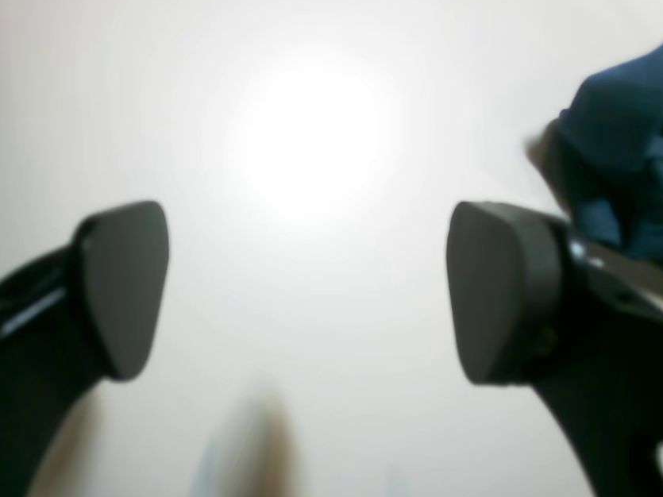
Of the spot at (537, 11) and the spot at (477, 152), which sits deeper in the scene?
The spot at (537, 11)

In this picture, how far from the camera is the spot at (91, 13) in inches?
8.3 inches

What distance is the spot at (206, 140) from the camera at in inches?
8.4 inches

